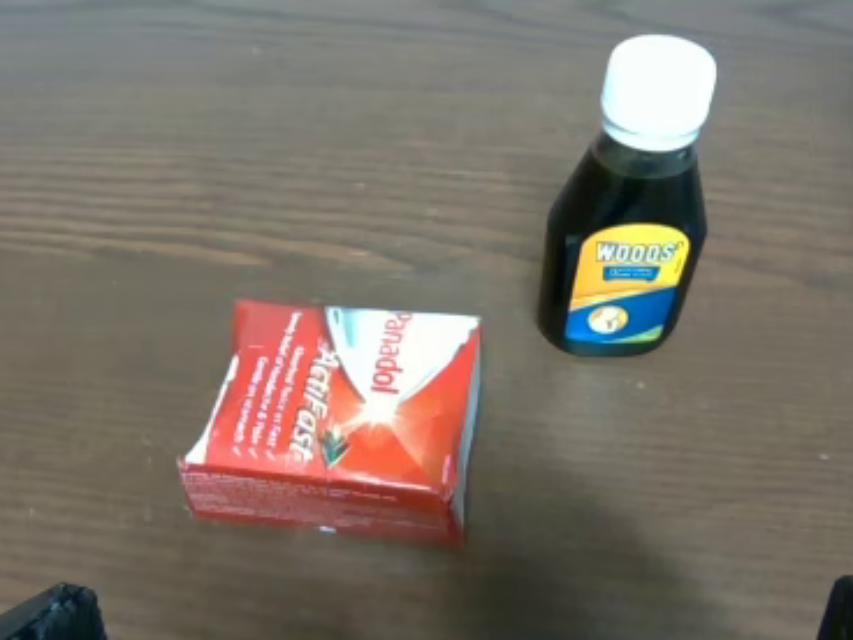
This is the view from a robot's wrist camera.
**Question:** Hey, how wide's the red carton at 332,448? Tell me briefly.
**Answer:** Maybe 7.8 centimetres.

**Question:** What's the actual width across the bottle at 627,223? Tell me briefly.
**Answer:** About 4.4 centimetres, judging by the image.

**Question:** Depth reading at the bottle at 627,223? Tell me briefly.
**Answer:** I'd say 23.4 centimetres.

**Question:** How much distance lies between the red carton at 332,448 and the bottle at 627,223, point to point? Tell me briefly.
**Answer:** Estimated: 11.3 centimetres.

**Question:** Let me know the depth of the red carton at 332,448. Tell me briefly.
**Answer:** It's 21.9 centimetres away.

